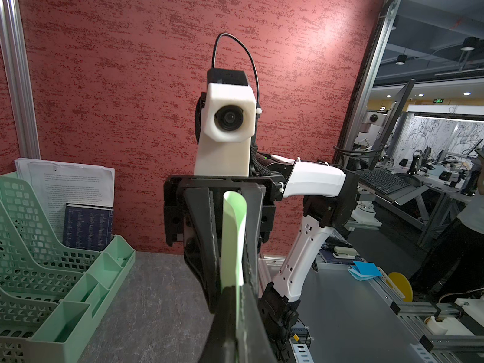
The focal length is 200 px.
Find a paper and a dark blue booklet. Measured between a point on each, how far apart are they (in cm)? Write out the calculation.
Paper: pixel (64, 183), depth ≈ 61.1 cm
Dark blue booklet: pixel (88, 220), depth ≈ 62.7 cm
Difference across the image ≈ 12.3 cm
Depth difference = 62.7 − 61.1 = 1.6 cm
Distance = √(difference across the image² + depth difference²) = √(12.3² + 1.6²) = 12.4 cm
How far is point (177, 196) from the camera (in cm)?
17.4
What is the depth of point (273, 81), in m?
0.66
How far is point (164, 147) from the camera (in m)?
0.68
